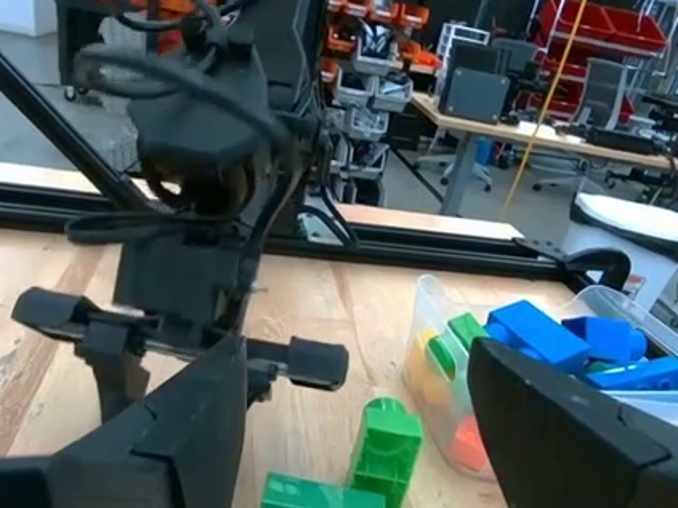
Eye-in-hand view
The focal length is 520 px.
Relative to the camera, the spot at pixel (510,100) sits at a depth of 2.25 m.
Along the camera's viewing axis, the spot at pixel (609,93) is 3.67 m out.
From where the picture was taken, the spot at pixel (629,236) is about 1.86 m away.
